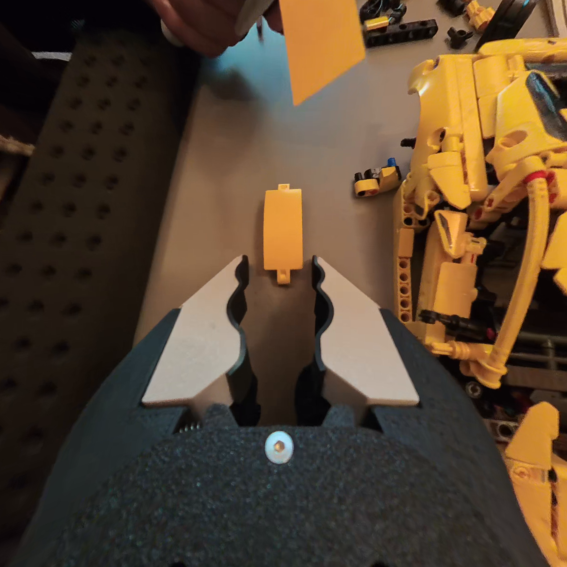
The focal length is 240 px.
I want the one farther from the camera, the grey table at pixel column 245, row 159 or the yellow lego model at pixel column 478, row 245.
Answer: grey table
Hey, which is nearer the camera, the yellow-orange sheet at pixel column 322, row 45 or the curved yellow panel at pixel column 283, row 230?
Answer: yellow-orange sheet
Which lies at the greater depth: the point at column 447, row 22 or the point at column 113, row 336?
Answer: point at column 447, row 22
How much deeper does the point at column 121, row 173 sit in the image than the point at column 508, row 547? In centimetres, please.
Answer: 11.8
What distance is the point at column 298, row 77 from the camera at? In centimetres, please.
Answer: 7.4
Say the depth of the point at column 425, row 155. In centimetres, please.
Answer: 12.5
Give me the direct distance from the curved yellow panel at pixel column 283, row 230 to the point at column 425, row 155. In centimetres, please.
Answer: 8.6
